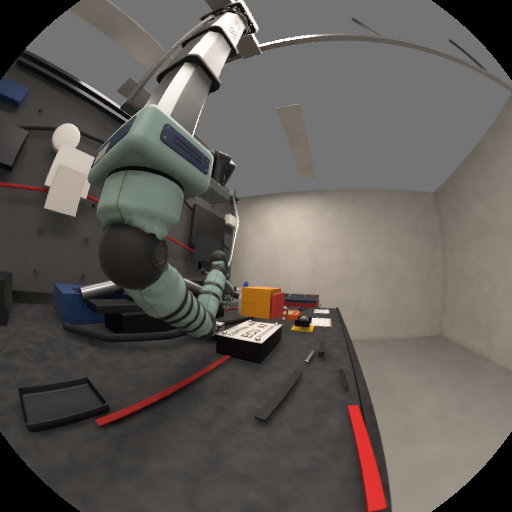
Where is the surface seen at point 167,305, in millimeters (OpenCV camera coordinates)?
(-152, 85, 289)

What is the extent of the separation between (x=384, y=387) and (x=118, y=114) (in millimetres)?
3937

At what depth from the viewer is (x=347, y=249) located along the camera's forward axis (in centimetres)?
325.4

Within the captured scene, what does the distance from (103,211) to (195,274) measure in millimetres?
2633

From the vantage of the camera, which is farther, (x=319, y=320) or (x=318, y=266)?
(x=318, y=266)

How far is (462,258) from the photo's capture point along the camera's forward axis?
1.787 m

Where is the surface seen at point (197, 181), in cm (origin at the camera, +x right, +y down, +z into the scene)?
(-9.0, -11.4, 26.1)

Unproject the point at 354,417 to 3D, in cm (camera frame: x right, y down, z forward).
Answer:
(21.8, 35.7, 26.2)

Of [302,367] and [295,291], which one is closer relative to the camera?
[302,367]

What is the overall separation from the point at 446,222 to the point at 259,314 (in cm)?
402.4

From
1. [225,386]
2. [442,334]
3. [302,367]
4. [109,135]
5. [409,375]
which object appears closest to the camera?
[225,386]

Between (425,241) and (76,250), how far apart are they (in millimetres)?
5158

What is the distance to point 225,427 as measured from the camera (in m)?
0.275

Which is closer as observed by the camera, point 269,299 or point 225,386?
point 225,386

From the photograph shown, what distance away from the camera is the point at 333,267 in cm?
331.5

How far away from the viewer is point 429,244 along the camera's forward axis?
258.2 cm

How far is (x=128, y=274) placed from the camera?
202mm

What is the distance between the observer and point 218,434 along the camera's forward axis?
0.249 m

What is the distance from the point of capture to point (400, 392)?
1087 mm

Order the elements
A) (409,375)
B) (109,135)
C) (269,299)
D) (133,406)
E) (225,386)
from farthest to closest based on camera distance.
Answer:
(409,375)
(109,135)
(269,299)
(225,386)
(133,406)

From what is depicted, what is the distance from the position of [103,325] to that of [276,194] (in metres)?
3.862

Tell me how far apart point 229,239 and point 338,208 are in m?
2.273

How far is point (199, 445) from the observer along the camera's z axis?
208 mm
